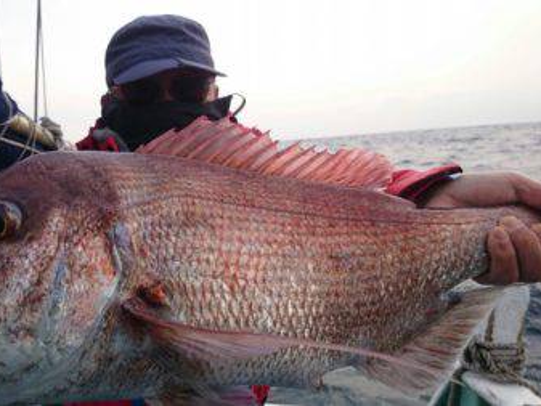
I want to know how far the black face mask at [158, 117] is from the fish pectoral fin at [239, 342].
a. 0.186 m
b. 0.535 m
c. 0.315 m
b
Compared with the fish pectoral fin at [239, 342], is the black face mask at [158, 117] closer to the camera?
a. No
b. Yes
a
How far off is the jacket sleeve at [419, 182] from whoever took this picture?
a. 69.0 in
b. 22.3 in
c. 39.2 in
c
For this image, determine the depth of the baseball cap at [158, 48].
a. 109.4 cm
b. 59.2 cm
a
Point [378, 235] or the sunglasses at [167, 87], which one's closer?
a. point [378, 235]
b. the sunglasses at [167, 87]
a
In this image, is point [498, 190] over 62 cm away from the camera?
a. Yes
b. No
a
